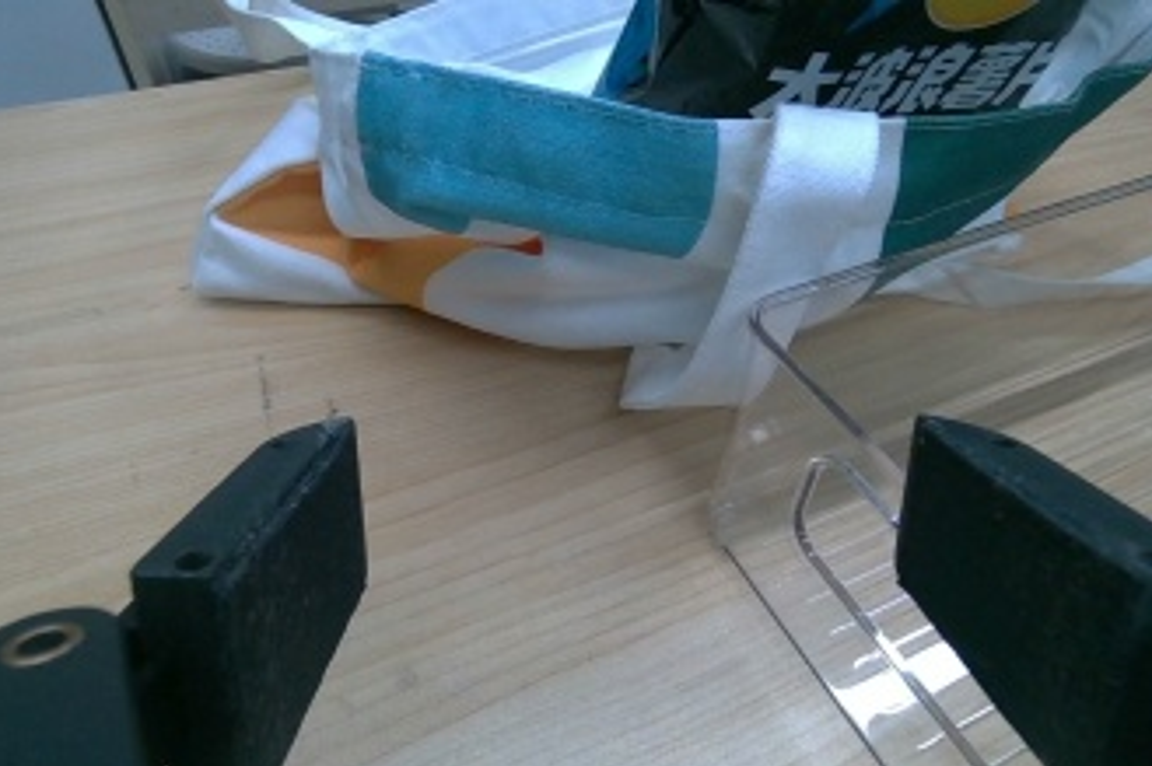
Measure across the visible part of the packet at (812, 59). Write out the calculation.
Real size ≈ 12.8 cm
Opposite edges: (614, 59), (1052, 59)
Apparent size = 1052 − 614 = 438 px
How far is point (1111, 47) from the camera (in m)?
0.231
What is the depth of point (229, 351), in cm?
27.6
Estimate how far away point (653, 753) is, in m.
0.178
